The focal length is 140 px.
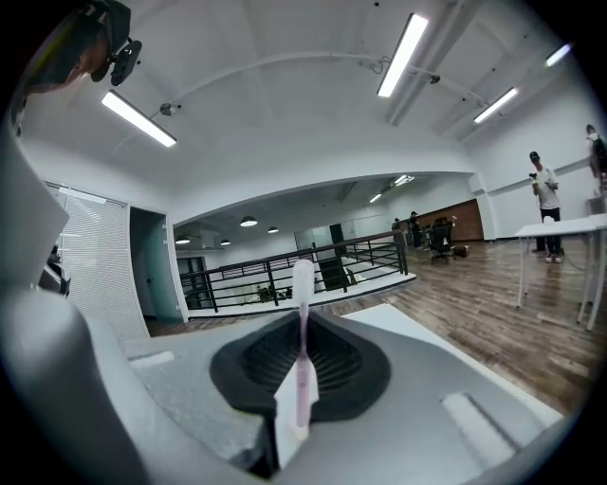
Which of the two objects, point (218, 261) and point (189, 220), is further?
point (218, 261)

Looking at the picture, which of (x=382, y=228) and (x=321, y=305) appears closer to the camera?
(x=321, y=305)

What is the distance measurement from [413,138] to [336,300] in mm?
3942

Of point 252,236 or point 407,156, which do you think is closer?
point 407,156

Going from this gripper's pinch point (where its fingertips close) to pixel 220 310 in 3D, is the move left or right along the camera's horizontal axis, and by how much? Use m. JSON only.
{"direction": "left", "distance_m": 1.723}

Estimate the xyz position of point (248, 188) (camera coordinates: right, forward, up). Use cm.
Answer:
(-103.1, 244.6, 94.5)

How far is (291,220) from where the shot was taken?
19.880 ft

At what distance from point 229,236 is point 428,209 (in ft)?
27.81

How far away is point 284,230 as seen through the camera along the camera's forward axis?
6047 millimetres

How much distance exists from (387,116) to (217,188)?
12.917 ft

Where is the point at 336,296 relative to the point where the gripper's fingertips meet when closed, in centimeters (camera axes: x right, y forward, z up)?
(54.4, 224.6, -92.9)

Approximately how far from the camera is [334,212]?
6042 millimetres

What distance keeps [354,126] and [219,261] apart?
7.09 meters

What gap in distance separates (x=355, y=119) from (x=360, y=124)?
16.1 cm

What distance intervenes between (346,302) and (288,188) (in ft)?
7.14

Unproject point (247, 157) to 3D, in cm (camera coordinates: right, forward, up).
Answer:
(-113.1, 245.1, 161.3)

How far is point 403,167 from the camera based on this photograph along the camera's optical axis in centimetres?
240.6

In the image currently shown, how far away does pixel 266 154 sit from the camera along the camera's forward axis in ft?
8.03

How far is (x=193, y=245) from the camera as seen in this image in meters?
4.86

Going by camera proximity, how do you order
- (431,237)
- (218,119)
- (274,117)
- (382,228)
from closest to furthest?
(218,119), (274,117), (431,237), (382,228)

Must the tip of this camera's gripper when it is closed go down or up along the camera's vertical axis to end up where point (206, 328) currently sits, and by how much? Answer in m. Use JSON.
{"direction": "down", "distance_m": 1.437}

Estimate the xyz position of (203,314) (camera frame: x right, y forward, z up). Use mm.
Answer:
(-2049, 2336, -1507)

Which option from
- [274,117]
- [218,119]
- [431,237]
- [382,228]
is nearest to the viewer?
[218,119]

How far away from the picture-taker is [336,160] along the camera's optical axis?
2433 mm

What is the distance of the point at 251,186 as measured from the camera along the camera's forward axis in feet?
8.03

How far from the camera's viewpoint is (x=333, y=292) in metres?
2.58

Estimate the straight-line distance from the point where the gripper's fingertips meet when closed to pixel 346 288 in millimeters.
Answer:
2573
